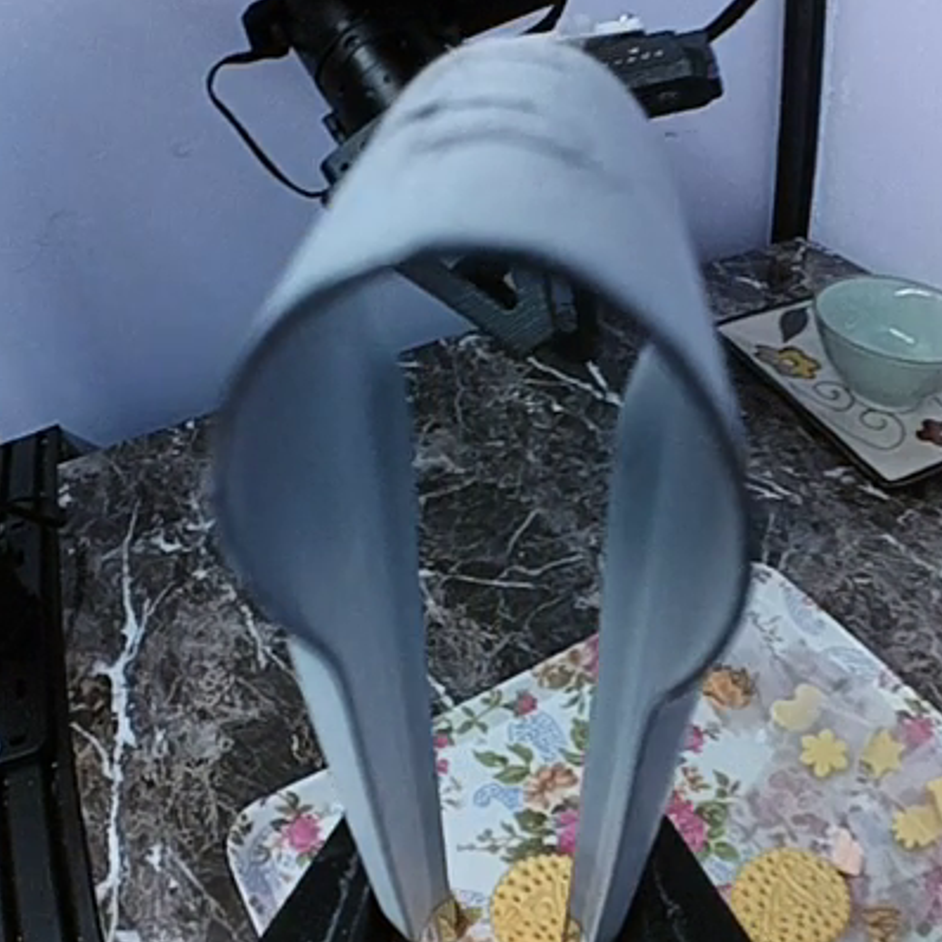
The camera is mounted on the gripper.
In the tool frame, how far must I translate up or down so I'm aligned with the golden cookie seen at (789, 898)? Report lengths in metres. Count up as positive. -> -0.182
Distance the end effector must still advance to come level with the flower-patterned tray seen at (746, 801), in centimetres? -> 15.3
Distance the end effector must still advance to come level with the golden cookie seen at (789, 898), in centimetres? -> 9.8
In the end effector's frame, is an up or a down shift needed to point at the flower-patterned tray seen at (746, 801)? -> down
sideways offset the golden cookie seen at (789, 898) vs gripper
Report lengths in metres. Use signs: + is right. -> +0.108
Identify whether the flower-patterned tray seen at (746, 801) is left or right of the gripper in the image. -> right
